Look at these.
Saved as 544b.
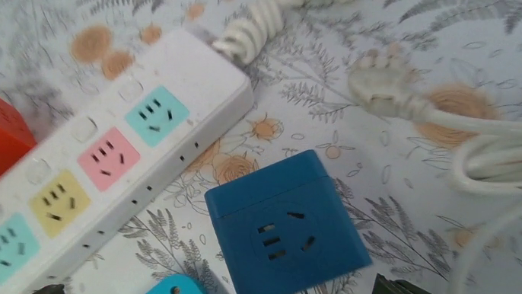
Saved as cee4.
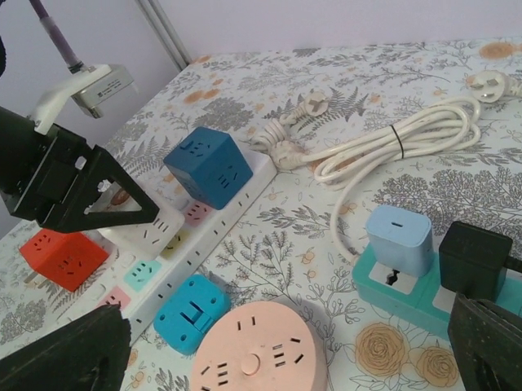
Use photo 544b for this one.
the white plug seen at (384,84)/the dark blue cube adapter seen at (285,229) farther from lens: the white plug
